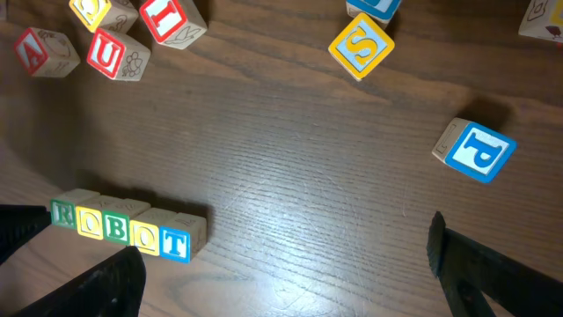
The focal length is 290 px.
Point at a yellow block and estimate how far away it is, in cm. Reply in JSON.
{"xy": [92, 13], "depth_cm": 21.4}
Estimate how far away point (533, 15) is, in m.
0.17
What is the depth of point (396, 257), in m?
0.23
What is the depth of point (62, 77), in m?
0.27
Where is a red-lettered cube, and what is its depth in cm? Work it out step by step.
Location: (118, 55)
Edges: (109, 78), (126, 35)
Apparent size = √((126 − 109)² + (78 − 35)²) = 46 px
Actual size ≈ 3.6 cm
Distance from the camera = focal length × actual size / apparent size = 290 × 3.6 / 46 = 22.7 cm
